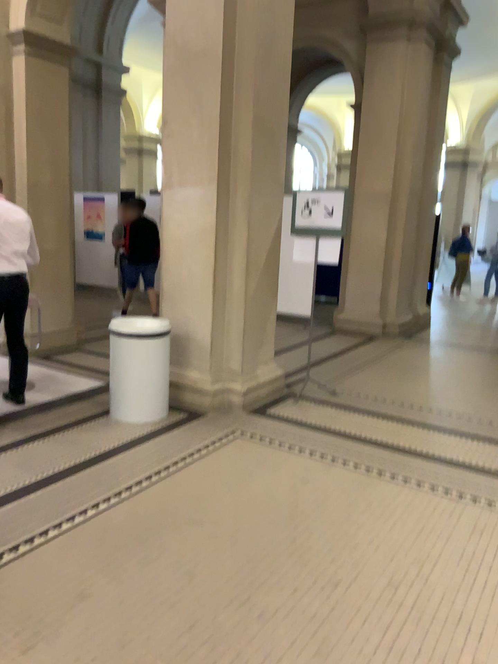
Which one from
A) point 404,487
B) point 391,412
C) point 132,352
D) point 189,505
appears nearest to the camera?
point 189,505

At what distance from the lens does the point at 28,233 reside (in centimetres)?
404

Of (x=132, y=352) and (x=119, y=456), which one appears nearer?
(x=119, y=456)

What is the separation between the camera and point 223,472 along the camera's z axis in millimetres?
3385

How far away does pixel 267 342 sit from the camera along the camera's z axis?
15.9 feet

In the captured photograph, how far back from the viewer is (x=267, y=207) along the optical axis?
14.7 ft

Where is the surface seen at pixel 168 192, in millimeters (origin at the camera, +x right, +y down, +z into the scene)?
(-659, -1117, 4488)

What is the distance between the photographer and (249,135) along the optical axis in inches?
167

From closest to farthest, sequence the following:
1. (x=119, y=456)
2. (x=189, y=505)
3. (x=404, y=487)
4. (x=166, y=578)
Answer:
(x=166, y=578) < (x=189, y=505) < (x=404, y=487) < (x=119, y=456)

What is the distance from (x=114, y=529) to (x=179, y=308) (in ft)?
7.17

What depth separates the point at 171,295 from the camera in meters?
4.58

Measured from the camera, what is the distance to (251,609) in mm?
2189

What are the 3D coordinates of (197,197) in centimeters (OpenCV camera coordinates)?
(-41, -104, 432)

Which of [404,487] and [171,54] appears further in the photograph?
[171,54]

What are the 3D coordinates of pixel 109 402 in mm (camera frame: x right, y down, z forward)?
(-1163, 593, 4570)

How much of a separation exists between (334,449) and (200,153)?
2.42m

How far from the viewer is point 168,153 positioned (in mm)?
4430

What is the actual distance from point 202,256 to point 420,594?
9.47 feet

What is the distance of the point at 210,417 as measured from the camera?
4.34m

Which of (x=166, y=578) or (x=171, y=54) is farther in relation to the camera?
(x=171, y=54)

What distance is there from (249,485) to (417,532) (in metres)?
0.96

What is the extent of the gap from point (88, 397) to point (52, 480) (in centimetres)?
152

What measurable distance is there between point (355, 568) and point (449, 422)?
7.47ft
